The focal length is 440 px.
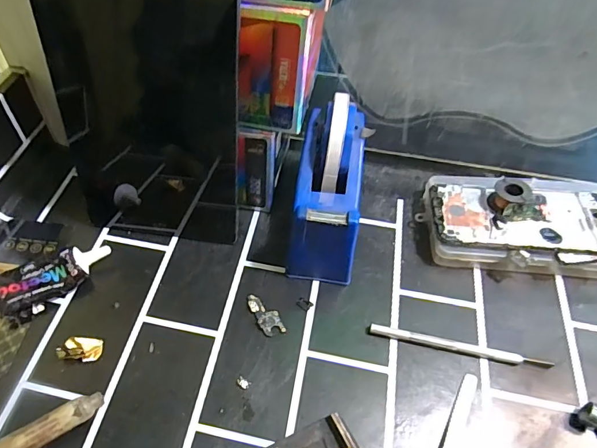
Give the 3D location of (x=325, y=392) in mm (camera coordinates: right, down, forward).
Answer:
(19, 131, 331)

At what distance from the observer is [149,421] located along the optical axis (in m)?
0.303

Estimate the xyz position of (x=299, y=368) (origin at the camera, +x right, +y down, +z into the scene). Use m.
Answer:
(-0.001, 0.116, 0.340)

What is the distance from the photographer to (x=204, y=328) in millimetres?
355

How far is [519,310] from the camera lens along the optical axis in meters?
0.398

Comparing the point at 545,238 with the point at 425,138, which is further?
the point at 425,138

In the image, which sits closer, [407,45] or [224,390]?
[224,390]

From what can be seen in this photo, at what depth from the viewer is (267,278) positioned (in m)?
0.393

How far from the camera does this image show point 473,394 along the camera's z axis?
13.33 inches

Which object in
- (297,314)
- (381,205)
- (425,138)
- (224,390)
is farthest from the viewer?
(425,138)

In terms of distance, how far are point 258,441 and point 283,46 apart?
0.931 ft

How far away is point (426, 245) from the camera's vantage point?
0.431m

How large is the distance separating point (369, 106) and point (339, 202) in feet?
0.389

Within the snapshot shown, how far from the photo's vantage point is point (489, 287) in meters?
0.408

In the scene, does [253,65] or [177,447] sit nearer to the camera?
[177,447]

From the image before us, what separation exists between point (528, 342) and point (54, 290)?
0.402m

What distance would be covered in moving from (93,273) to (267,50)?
24.3 centimetres

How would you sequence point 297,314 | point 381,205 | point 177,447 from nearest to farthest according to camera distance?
point 177,447 < point 297,314 < point 381,205

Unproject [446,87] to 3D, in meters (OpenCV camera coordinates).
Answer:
(0.132, -0.123, 0.434)

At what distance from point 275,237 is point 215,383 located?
6.00 inches

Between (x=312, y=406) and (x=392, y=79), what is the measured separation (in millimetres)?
304

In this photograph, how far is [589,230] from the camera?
0.415 metres

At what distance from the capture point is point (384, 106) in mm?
455
